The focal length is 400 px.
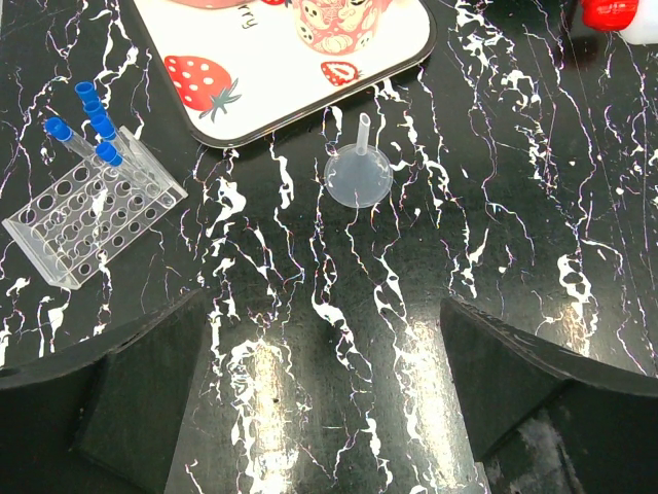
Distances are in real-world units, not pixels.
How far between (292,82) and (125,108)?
16.9 cm

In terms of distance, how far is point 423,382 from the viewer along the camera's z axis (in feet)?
1.102

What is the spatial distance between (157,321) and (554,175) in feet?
1.240

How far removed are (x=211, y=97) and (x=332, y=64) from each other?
12.5cm

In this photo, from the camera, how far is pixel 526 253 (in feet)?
1.170

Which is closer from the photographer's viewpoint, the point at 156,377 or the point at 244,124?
the point at 156,377

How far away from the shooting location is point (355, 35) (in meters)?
0.373

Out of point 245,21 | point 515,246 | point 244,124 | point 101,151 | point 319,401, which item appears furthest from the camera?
point 245,21

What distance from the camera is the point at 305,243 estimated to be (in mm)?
364

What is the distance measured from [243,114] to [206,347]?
0.724 ft

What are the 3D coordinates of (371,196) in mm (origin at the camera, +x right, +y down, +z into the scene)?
(38, -51, 372)

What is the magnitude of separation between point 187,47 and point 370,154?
219 millimetres

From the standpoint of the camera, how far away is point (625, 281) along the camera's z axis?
1.145ft

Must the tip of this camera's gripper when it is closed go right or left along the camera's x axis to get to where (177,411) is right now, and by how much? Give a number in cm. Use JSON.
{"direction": "left", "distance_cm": 4.4}

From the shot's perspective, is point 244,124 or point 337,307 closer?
point 337,307

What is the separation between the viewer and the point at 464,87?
0.393 m

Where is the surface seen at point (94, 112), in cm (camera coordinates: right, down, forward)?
(-17.6, -10.3, 29.6)

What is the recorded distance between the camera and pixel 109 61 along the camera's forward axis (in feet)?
1.346

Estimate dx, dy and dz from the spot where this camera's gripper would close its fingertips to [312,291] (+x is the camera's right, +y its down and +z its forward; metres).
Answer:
(-0.014, 0.017, 0.205)

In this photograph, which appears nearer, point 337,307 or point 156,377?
point 156,377

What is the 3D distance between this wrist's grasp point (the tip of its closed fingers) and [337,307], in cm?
20.4

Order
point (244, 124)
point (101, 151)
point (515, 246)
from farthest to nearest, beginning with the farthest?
point (244, 124)
point (515, 246)
point (101, 151)

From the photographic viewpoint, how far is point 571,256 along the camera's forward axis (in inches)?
13.96

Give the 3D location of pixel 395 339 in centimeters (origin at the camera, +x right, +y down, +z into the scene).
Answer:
(5.6, 7.6, 34.4)

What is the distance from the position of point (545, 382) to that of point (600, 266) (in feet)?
1.102

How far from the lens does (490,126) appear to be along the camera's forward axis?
0.384m

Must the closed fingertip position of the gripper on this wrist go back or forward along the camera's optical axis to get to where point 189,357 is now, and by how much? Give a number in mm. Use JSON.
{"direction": "back", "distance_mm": 19}
